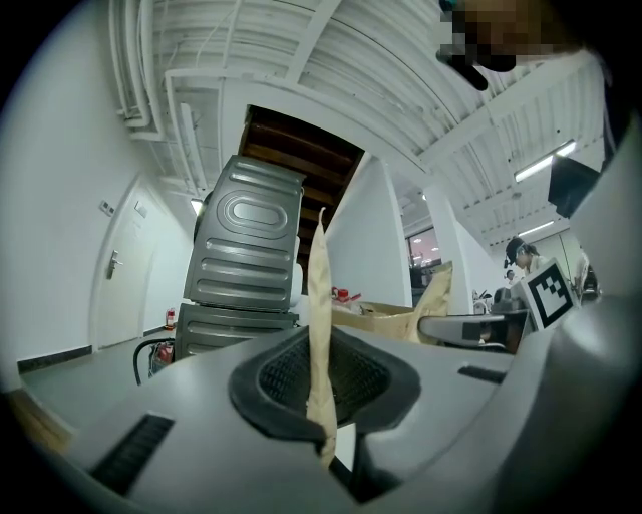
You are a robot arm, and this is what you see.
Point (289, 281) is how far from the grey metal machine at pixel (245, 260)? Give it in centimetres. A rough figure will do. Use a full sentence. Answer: The direct distance between the grey metal machine at pixel (245, 260) and point (289, 281) works out to 23 cm.
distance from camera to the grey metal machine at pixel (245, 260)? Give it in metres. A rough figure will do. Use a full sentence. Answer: The z-distance from the camera to the grey metal machine at pixel (245, 260) is 0.64 m.
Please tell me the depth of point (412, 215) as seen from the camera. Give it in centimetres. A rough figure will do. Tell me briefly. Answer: Point (412, 215) is at a depth of 343 cm.
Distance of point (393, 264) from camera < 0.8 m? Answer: No
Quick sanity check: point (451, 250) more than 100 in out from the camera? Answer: No
